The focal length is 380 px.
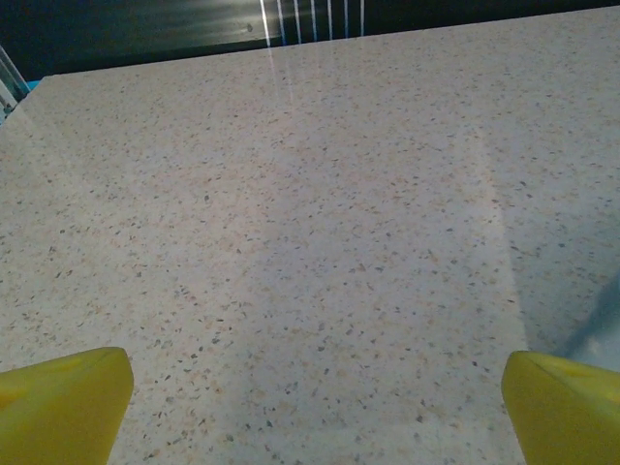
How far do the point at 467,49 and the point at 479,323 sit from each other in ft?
1.034

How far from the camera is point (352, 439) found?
0.505 ft

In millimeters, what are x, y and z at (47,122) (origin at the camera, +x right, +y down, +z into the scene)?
(-256, -107, 364)

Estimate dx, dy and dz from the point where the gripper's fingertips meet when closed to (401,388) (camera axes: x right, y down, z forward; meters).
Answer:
(0.039, 0.035, 0.072)

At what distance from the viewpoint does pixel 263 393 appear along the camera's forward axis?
170mm

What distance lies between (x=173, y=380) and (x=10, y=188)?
23.6 cm

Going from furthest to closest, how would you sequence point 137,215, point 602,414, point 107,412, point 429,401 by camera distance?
1. point 137,215
2. point 429,401
3. point 107,412
4. point 602,414

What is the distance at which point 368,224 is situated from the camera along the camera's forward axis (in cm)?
23.3

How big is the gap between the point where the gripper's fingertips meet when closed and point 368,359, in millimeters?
90

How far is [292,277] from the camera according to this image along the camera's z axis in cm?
21.2

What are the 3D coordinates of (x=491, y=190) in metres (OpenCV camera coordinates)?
(0.118, -0.027, 0.243)

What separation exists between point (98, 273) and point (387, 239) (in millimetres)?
176

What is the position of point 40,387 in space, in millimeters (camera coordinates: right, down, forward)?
(-50, 29, 70)

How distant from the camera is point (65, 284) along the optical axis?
224 millimetres

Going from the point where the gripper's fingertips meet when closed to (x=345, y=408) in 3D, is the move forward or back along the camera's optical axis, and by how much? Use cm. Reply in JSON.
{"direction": "forward", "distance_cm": 6.9}

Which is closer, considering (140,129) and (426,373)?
(426,373)

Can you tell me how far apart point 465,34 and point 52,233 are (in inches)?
17.17

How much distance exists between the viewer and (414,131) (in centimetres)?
29.5

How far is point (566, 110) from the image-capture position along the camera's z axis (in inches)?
11.59

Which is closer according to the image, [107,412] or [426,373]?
[107,412]

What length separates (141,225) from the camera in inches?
9.96

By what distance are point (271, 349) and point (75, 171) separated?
0.235m

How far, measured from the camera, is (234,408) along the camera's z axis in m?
0.167

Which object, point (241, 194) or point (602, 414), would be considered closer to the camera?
point (602, 414)

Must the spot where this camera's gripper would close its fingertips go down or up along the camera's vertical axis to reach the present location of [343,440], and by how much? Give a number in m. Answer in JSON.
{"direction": "down", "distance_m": 0.051}

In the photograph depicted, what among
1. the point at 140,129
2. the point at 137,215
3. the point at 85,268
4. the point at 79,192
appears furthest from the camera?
the point at 140,129

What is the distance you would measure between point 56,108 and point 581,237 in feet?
1.530
